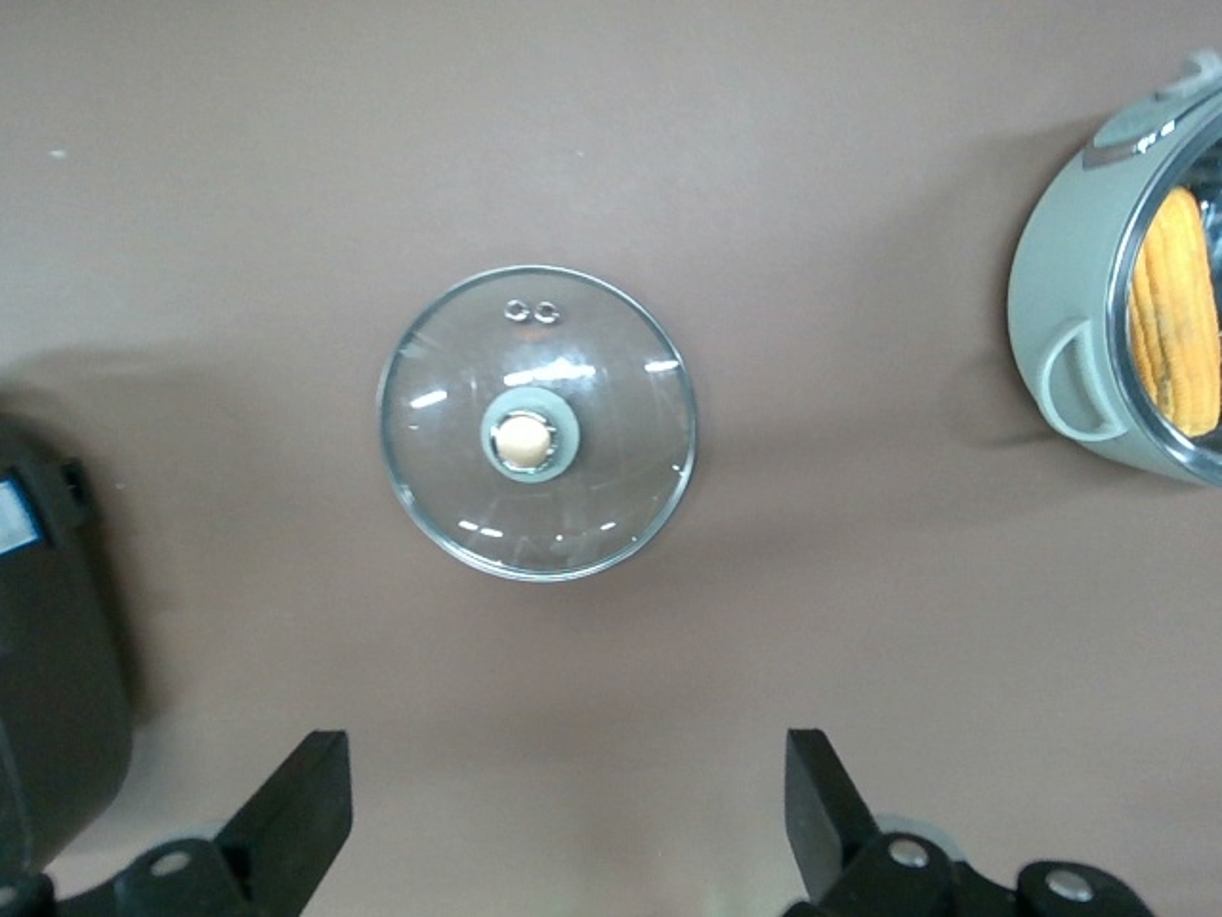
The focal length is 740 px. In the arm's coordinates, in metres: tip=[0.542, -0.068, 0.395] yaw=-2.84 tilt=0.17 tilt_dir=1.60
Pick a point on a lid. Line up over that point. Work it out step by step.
Lid: pixel (537, 423)
Where the gripper would land: (626, 415)
Gap right in the image ≈ -0.058 m
Gap up in the image ≈ 0.006 m
Image right, in the arm's axes = (cos(yaw), sin(yaw)) = (cos(-2.84), sin(-2.84)) = (-0.955, -0.297)
Image up, in the arm's axes = (-sin(yaw), cos(yaw)) = (0.297, -0.955)
Move = gap right × image right + gap up × image up = -0.058 × (-0.955, -0.297) + 0.006 × (0.297, -0.955) = (0.057, 0.011) m
Goal = tip + move = (0.542, -0.068) + (0.057, 0.011) = (0.599, -0.057) m
Length of the move = √(0.057² + 0.011²) = 0.058 m
Already lined up (within 0.02 m)? 0.058 ≥ 0.02, so no
